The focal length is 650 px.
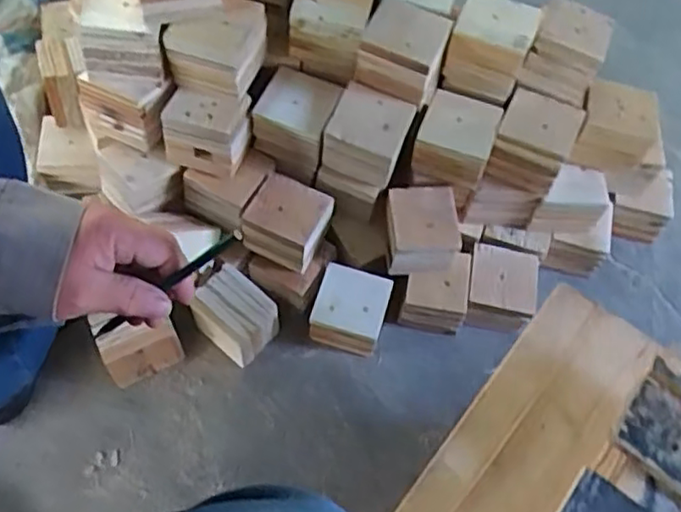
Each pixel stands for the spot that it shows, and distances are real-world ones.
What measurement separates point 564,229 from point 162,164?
58.3 cm

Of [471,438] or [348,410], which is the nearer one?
[471,438]

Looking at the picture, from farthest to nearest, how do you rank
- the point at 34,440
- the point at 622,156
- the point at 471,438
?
the point at 622,156
the point at 34,440
the point at 471,438

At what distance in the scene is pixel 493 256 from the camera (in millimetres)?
957

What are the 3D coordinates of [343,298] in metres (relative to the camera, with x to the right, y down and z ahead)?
(0.004, 0.057, 0.878)

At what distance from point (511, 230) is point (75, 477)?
67.7cm

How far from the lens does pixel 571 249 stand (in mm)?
1001

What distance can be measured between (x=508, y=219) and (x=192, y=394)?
0.513 meters

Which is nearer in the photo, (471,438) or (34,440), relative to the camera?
(471,438)

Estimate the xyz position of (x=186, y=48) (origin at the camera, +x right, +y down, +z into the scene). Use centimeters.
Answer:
(-18.5, -24.9, 78.9)

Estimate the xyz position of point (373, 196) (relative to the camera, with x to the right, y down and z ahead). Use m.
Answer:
(0.044, -0.080, 0.876)

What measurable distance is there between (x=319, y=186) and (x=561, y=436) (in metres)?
0.454

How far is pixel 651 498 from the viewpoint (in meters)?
0.548

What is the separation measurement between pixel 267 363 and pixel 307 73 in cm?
40.0

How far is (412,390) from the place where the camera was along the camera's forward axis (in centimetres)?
89.8

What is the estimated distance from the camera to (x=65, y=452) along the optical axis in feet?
2.680

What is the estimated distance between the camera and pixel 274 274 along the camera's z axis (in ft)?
2.925

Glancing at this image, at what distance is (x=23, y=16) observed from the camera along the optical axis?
1.126 metres

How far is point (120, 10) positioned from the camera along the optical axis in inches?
30.31

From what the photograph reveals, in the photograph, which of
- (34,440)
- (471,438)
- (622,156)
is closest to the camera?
(471,438)

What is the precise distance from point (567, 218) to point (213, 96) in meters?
0.529

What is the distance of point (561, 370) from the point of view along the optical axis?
677mm

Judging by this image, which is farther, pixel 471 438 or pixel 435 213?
pixel 435 213
